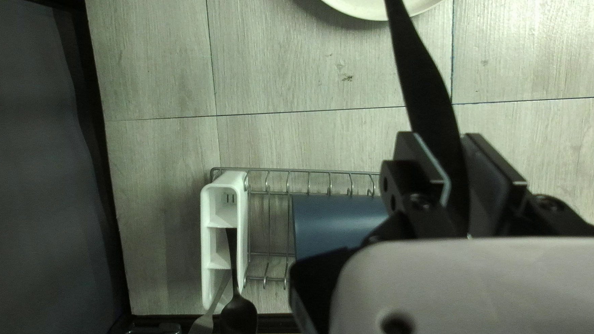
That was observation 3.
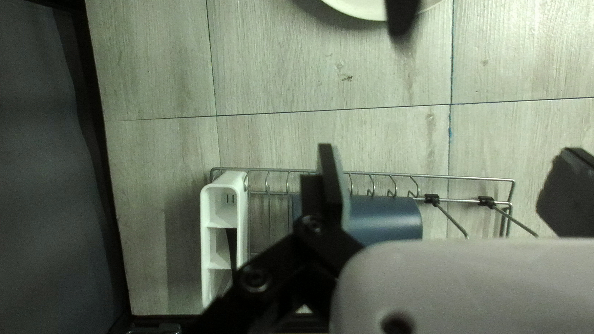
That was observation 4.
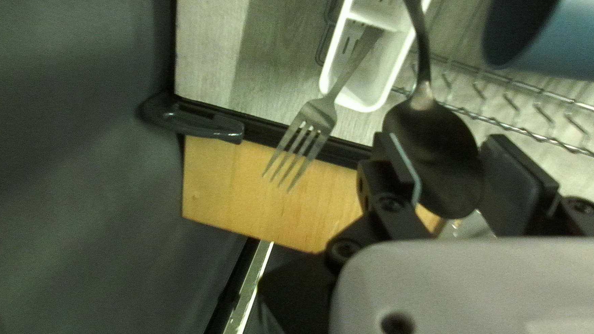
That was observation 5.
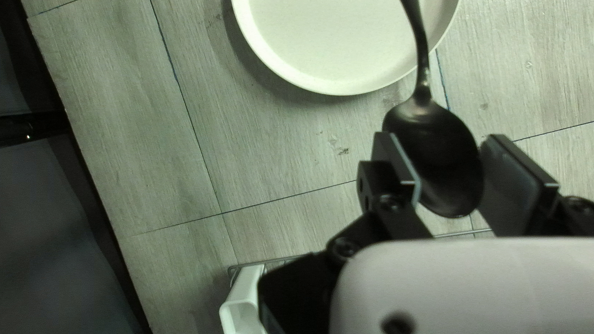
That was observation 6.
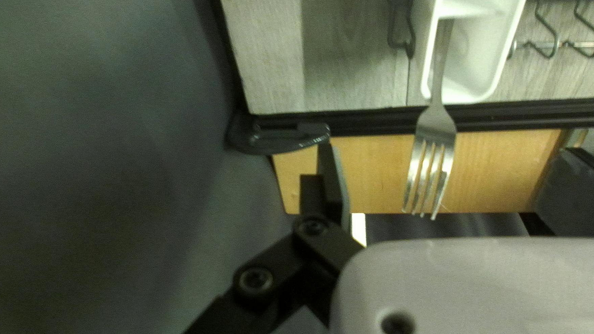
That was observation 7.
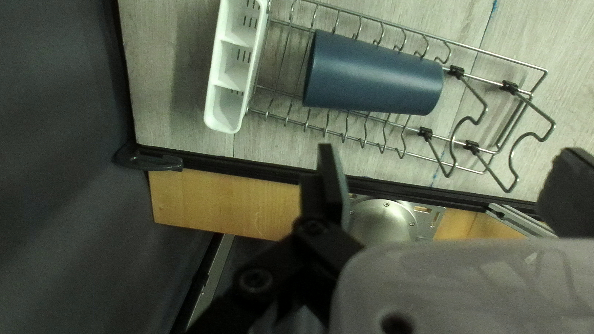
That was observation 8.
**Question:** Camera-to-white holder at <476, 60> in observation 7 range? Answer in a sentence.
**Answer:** Looking through the camera, the white holder at <476, 60> in observation 7 is about 21.8cm away.

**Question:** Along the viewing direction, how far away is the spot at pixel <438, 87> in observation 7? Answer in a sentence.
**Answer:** From the lens, the spot at pixel <438, 87> in observation 7 is about 22.4cm away.

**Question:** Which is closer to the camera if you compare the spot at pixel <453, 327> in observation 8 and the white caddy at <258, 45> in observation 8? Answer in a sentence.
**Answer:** Of the white caddy at <258, 45> in observation 8 and the spot at pixel <453, 327> in observation 8, the one nearer the lens is the spot at pixel <453, 327> in observation 8.

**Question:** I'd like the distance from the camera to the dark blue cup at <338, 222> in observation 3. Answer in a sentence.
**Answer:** Measured from the camera, the dark blue cup at <338, 222> in observation 3 is 41.7cm away.

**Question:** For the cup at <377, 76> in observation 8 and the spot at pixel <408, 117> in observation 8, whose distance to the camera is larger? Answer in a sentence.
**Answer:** Of the pair the cup at <377, 76> in observation 8 and the spot at pixel <408, 117> in observation 8, the one farther out is the spot at pixel <408, 117> in observation 8.

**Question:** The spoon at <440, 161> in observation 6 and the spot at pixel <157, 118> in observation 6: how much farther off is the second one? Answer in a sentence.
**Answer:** Depth-wise, the spot at pixel <157, 118> in observation 6 exceeds the spoon at <440, 161> in observation 6 by 30.1cm.

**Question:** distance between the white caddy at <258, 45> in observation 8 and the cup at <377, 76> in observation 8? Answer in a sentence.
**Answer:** The estimated distance from the cup at <377, 76> in observation 8 to the white caddy at <258, 45> in observation 8 is 13.5cm.

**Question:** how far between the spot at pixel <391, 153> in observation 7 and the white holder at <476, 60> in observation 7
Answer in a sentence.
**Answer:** The spot at pixel <391, 153> in observation 7 and the white holder at <476, 60> in observation 7 sit about 17.8cm from each other.

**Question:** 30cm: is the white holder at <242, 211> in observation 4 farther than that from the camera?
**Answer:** Yes

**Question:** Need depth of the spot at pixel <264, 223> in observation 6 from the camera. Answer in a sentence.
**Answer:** The camera is separated from the spot at pixel <264, 223> in observation 6 by 48.1cm.

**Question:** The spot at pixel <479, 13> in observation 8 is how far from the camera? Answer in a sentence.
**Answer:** The camera sees the spot at pixel <479, 13> in observation 8 at a depth of 43.2cm.

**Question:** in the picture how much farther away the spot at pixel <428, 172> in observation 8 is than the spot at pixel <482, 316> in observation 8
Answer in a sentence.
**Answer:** The depth offset of the spot at pixel <428, 172> in observation 8 relative to the spot at pixel <482, 316> in observation 8 is 47.8cm.

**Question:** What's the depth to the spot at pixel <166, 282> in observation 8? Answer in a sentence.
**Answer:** Seen from the camera, the spot at pixel <166, 282> in observation 8 lies at a depth of 66.9cm.

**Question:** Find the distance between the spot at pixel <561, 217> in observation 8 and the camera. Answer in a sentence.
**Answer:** The distance from the camera to the spot at pixel <561, 217> in observation 8 is 14.0cm.

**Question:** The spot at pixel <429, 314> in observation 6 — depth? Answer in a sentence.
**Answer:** From the lens, the spot at pixel <429, 314> in observation 6 is about 6.8cm away.

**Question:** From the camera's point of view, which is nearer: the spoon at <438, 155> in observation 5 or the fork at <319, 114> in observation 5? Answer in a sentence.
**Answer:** In the depth comparison of the spoon at <438, 155> in observation 5 and the fork at <319, 114> in observation 5, the closer one is the spoon.

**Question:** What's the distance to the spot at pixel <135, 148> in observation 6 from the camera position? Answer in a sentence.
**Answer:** As far as I can tell, the spot at pixel <135, 148> in observation 6 is 47.5cm from the camera.

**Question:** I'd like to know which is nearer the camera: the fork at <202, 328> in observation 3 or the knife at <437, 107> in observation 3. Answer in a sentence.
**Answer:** Between the fork at <202, 328> in observation 3 and the knife at <437, 107> in observation 3, the one more in the foreground is the knife.

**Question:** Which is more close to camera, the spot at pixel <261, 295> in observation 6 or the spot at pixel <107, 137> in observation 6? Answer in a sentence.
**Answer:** Of the spot at pixel <261, 295> in observation 6 and the spot at pixel <107, 137> in observation 6, the lower depth value goes to the spot at pixel <261, 295> in observation 6.

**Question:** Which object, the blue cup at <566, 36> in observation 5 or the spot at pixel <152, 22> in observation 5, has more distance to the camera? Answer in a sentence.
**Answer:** Depth comparison of the blue cup at <566, 36> in observation 5 and the spot at pixel <152, 22> in observation 5: the farther is the spot at pixel <152, 22> in observation 5.

